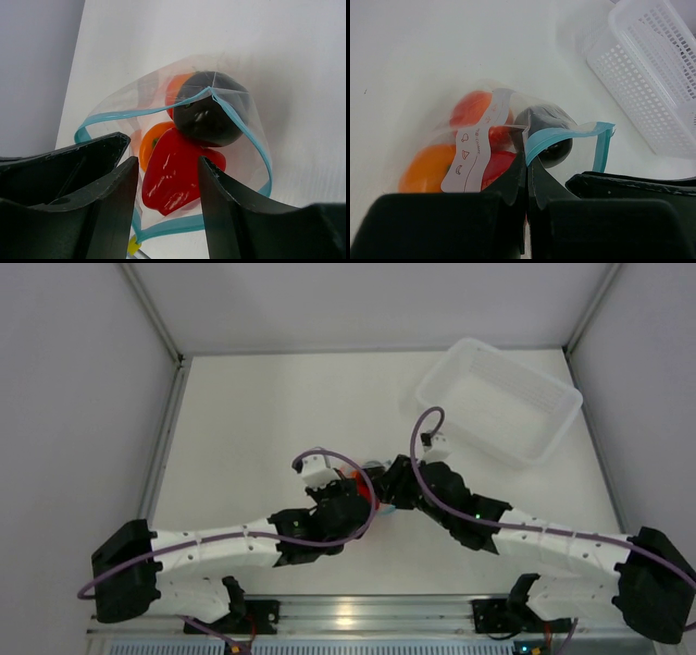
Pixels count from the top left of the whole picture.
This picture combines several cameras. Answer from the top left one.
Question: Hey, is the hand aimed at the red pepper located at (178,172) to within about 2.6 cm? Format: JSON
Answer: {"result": false}

